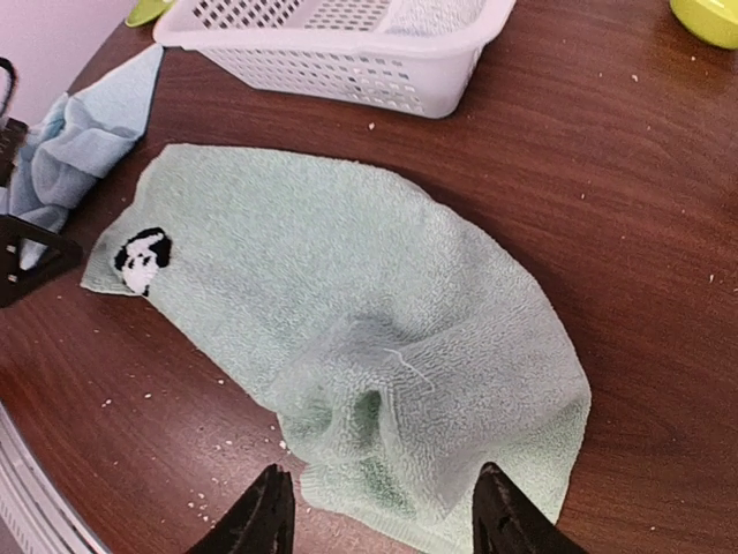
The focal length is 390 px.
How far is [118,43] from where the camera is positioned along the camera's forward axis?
0.46 metres

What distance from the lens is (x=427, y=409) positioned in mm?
140

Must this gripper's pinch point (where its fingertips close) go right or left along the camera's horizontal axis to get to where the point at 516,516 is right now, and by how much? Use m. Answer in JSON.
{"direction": "right", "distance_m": 0.026}

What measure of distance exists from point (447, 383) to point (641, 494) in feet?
0.51

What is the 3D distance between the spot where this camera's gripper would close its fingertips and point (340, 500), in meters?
0.11

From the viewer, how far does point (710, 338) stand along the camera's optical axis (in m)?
0.18

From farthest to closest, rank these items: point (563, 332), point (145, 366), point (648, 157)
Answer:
1. point (145, 366)
2. point (648, 157)
3. point (563, 332)

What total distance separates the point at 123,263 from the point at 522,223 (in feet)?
0.98

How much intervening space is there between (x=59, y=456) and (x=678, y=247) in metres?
0.54

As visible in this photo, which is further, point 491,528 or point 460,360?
point 460,360

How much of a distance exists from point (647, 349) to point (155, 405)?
1.106 feet

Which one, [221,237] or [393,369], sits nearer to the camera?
[393,369]

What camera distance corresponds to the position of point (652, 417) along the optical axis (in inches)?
7.02

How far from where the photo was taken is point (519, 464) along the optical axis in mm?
183

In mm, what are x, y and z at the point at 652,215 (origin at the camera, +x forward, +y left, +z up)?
(213, -184, 39)

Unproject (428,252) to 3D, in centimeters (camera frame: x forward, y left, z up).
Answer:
(20.6, -2.8, 1.2)

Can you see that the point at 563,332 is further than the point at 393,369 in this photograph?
Yes

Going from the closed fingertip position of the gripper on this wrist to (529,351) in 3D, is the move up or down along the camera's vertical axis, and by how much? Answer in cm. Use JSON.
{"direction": "up", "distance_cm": 2.0}

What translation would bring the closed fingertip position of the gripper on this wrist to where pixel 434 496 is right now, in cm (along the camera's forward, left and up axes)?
(4.6, -2.2, -3.4)

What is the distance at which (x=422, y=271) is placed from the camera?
205 mm

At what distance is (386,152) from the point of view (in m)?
0.27

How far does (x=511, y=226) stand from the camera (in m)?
0.23

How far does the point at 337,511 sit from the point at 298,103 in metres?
0.30

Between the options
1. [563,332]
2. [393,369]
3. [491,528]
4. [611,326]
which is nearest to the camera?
[491,528]

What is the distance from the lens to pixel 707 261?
0.637ft

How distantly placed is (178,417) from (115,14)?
75.8 cm

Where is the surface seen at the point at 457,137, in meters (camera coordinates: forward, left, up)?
(0.261, -0.058, 0.096)
